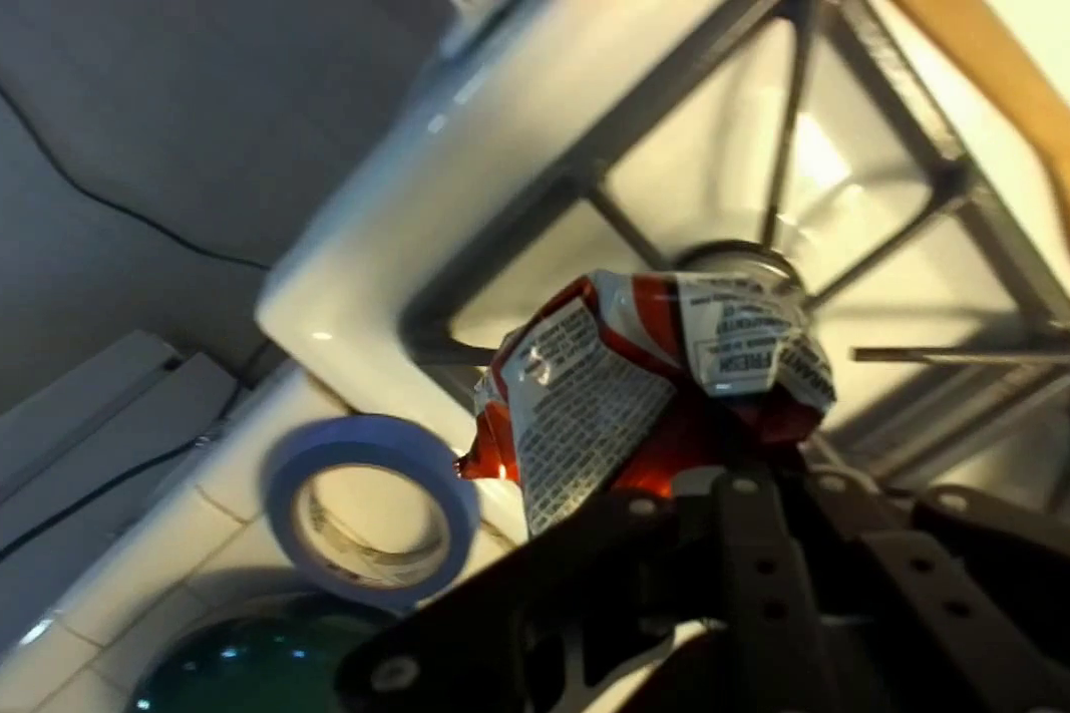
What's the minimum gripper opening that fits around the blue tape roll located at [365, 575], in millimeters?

108 millimeters

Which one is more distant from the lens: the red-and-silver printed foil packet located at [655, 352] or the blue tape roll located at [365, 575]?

the blue tape roll

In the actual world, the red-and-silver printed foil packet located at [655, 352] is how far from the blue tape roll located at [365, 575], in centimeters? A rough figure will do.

31 centimeters

